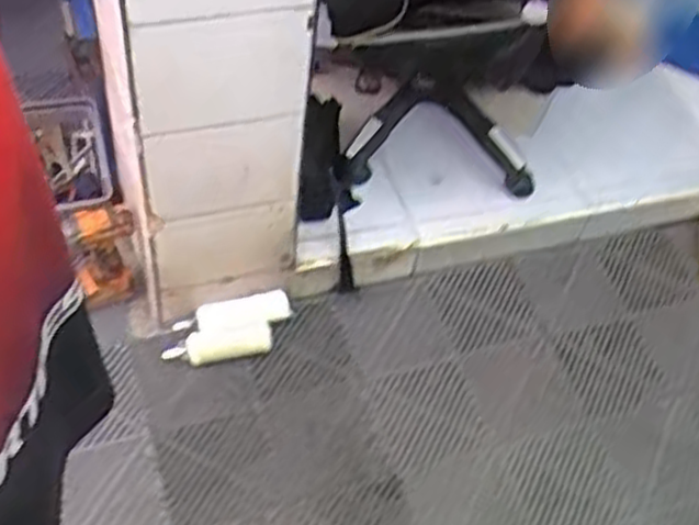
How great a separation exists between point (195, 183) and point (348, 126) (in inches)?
22.99

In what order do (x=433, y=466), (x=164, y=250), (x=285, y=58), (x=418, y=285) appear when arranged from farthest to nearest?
(x=418, y=285) → (x=433, y=466) → (x=164, y=250) → (x=285, y=58)

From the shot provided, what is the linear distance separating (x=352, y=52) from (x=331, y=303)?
1.714 ft

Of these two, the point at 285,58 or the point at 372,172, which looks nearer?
the point at 285,58

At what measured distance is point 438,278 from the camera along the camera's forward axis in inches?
73.37

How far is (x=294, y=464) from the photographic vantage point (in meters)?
1.610

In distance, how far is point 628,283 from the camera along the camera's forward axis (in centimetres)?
215.6

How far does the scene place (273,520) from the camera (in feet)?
5.043

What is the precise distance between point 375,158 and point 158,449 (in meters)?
0.837

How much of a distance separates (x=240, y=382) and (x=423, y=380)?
0.354 metres

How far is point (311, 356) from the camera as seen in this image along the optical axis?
68.46 inches

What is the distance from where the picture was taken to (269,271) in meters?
1.754

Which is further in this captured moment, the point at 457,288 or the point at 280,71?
the point at 457,288

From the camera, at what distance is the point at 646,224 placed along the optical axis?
2070 mm

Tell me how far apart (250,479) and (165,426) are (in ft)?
0.590

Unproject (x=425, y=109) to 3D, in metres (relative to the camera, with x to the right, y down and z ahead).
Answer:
(0.183, -0.370, 2.112)

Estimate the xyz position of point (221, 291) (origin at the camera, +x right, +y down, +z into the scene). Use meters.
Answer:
(-0.252, 0.057, 1.724)

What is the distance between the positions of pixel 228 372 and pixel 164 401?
0.473 feet

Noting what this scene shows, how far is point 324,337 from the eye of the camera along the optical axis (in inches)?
69.39

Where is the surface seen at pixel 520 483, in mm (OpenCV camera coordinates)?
(316, 409, 1613)

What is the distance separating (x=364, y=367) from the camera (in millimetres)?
1741

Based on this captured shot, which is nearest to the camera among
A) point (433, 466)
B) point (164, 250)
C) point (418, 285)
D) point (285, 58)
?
point (285, 58)

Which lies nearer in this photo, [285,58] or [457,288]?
[285,58]
